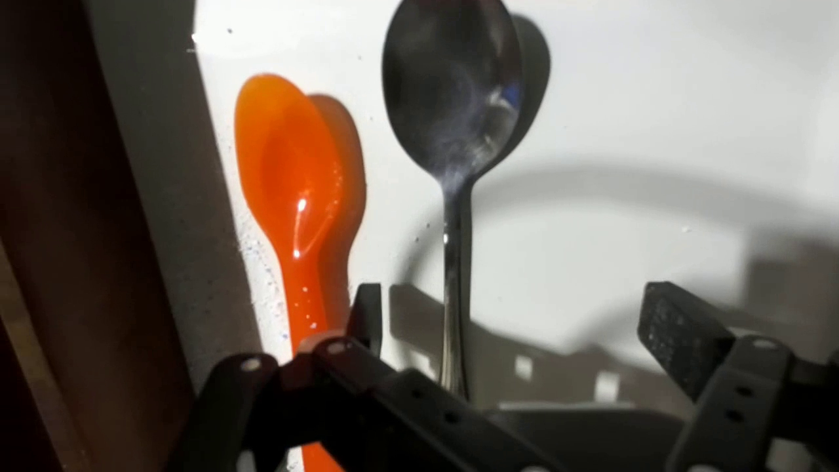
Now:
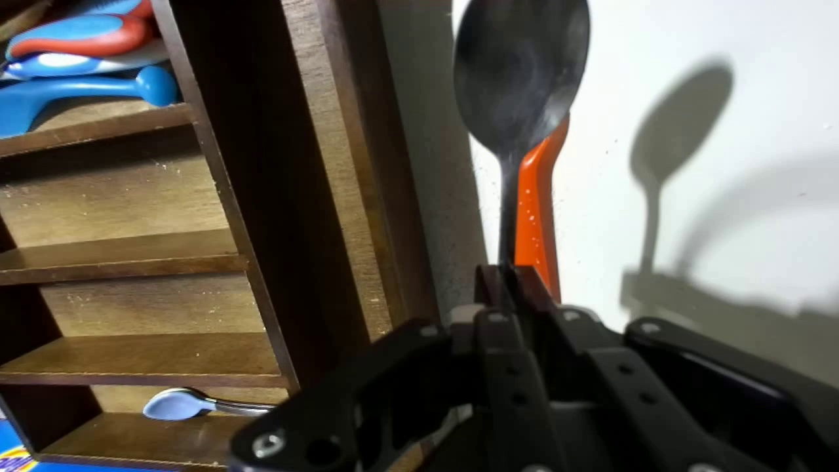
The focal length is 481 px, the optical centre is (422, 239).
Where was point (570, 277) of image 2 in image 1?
hidden
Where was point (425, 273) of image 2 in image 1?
[171, 391]
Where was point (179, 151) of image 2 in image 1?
out of view
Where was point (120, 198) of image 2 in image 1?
out of view
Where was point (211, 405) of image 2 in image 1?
out of view
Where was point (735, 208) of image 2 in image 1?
[578, 323]
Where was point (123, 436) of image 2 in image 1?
out of view
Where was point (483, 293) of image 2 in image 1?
on the gripper
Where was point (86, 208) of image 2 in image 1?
out of view
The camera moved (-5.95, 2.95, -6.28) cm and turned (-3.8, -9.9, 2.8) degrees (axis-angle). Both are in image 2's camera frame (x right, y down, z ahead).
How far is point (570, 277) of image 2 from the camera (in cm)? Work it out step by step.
In image 1: hidden, so can't triangulate
Estimated depth ≈ 25.1 cm
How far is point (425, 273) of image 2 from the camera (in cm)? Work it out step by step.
In image 1: (171, 391)
Lens distortion: small
Corrected for the turn = (171, 391) rotated by (3.8, 9.9, -2.8) degrees = (278, 357)
Disparity in x = 278 - 425 = -147 px
Pixels from centre = 278 - 422 = -144 px
Depth = (focal length × move right - pixels from centre × move ahead) / disparity = (481 × (-5.95) - (-144) × (-6.28)) / (-147) = (-2861.95 - 904.32) / (-147) = -3766.27 / (-147) = 25.6 cm
